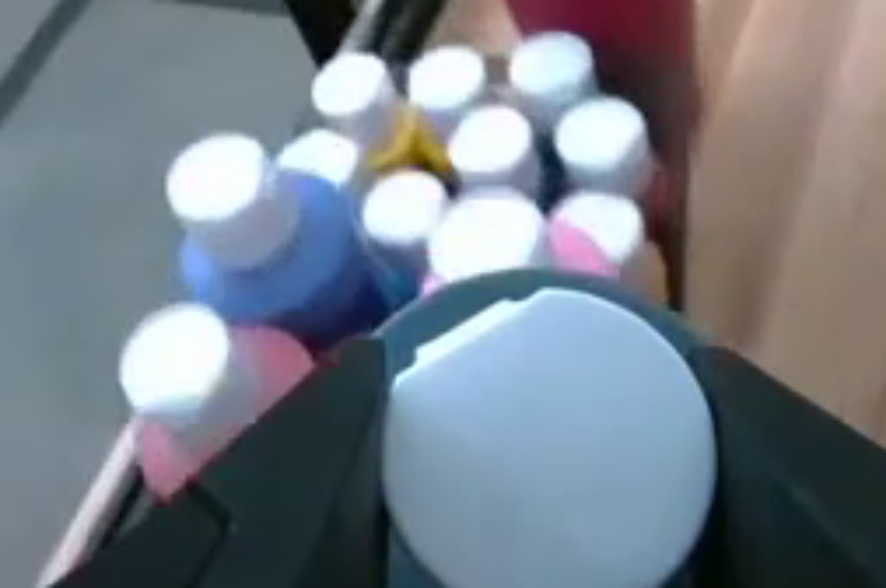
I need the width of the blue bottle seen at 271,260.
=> My estimate is 1.9 inches.
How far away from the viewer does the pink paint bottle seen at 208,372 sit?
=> Maybe 10.0 inches.
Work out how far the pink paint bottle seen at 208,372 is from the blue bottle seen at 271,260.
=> It comes to 1.7 inches.
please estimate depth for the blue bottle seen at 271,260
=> Its depth is about 11.3 inches.
